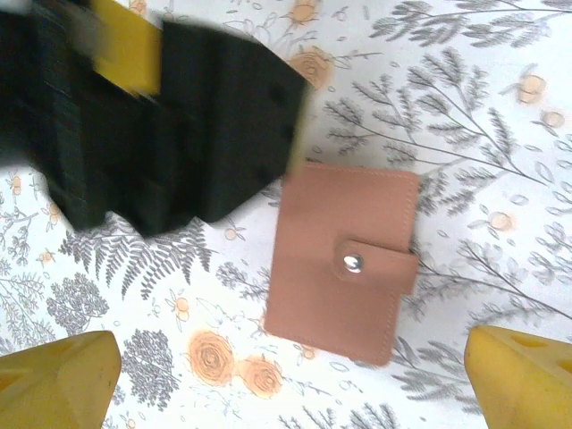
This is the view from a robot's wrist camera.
From the viewpoint of this photo, the surface at 353,172 is 196 mm away.
The vector from the surface at 425,176 to the surface at 406,101 has a length of 44 mm.
The surface at 133,263 is at a depth of 273 mm.
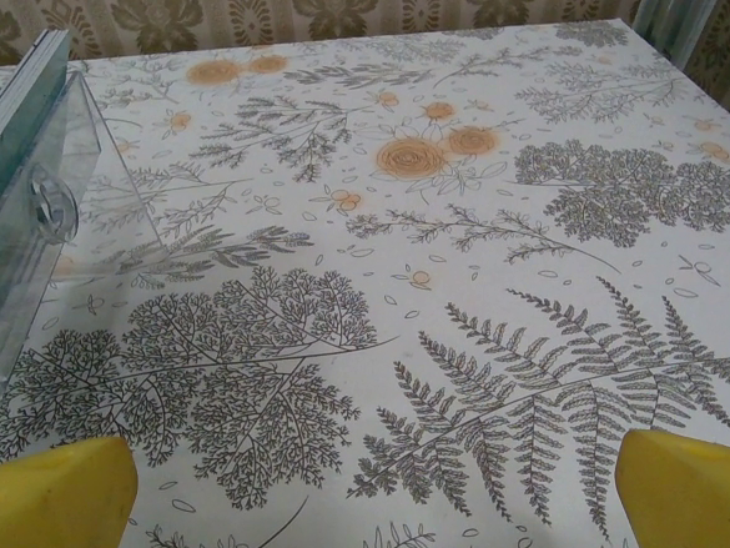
From the viewpoint of this photo, the surface at 524,411 is 181 mm away.
The vector from the surface at 242,149 to the surface at 483,45 has a length of 218 mm.
The surface at 242,149 is at a depth of 299 mm.
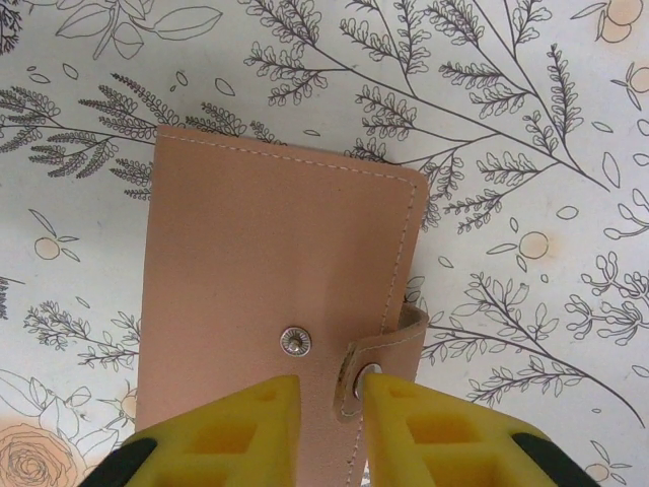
From the viewpoint of this photo, the surface at 94,296 is 136 mm away.
The vector from the surface at 259,361 to the surface at 386,57 has a length of 95 mm.
The surface at 589,371 is at a depth of 133 mm.
